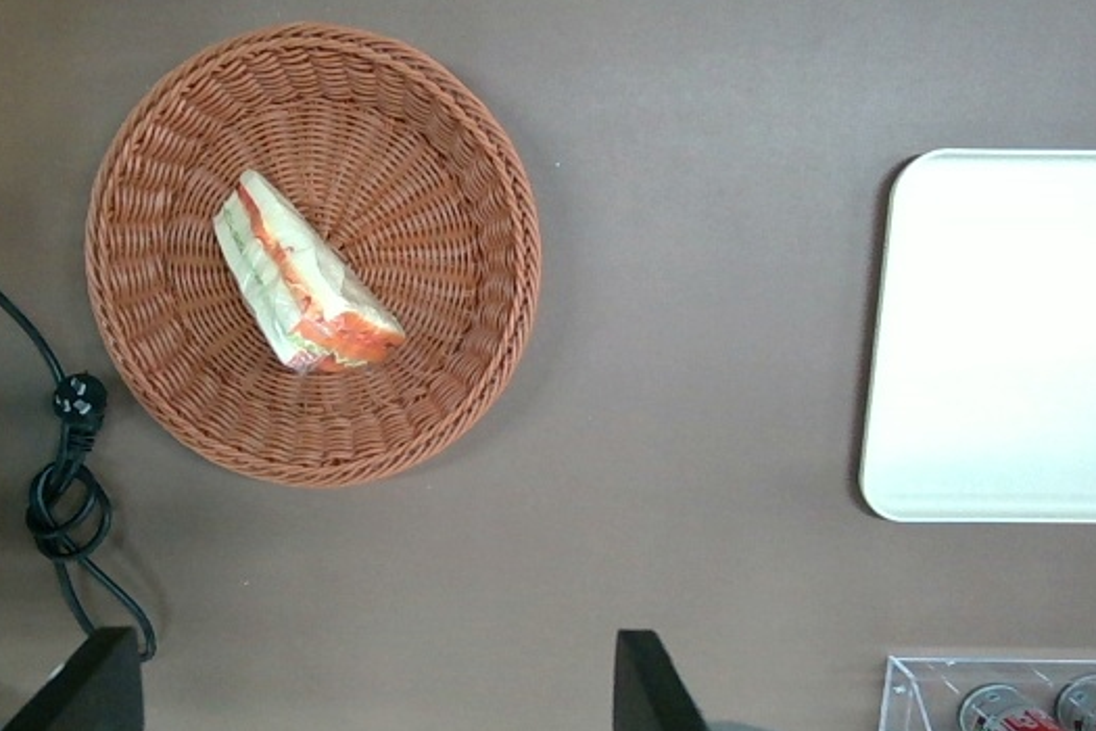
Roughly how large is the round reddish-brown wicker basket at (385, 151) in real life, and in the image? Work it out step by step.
True span ≈ 29.3 cm
Edges: (268, 479), (357, 33)
Apparent span = √((357 - 268)² + (479 - 33)²) = 455 px
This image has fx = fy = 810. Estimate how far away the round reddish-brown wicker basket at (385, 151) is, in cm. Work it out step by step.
Depth = focal length × true span / apparent span = 810 × 29.3 / 455 = 52.2 cm
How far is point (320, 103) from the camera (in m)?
0.546
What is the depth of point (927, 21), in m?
0.534
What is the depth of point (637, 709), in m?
0.128
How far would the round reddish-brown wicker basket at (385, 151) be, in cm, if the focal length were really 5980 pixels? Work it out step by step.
Depth = focal length × true span / apparent span = 5980 × 29.3 / 455 = 385.1 cm
